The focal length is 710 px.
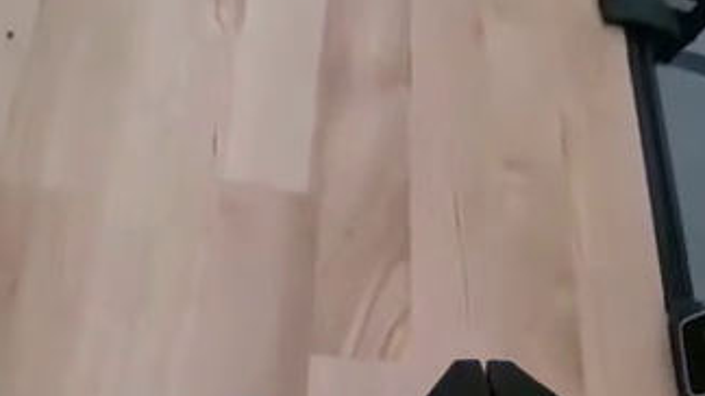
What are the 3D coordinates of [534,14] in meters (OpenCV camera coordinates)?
(0.115, -0.115, 0.448)

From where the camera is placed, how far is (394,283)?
0.334m

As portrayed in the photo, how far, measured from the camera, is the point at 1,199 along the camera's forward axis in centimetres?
30.7

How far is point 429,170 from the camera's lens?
0.371 meters

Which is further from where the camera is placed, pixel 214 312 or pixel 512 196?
pixel 512 196

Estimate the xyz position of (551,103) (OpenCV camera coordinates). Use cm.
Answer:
(11.9, -5.6, 41.7)

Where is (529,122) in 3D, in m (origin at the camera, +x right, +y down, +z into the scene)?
(0.103, -0.043, 0.405)

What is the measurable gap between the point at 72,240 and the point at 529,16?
29.8cm

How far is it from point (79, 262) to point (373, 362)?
13.1 cm

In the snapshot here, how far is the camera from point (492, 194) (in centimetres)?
37.4

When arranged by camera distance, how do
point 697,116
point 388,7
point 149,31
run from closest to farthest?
point 149,31
point 388,7
point 697,116

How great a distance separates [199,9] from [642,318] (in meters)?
0.283

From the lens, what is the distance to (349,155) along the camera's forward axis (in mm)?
362

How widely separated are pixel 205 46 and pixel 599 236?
230 millimetres

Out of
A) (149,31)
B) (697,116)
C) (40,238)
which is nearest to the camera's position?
(40,238)

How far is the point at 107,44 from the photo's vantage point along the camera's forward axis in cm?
35.7

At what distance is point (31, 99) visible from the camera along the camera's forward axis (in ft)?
1.092

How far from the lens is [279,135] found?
1.171 feet

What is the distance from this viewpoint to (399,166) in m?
0.367

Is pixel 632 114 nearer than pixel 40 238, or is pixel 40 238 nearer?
pixel 40 238

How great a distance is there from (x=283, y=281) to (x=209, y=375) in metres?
0.053
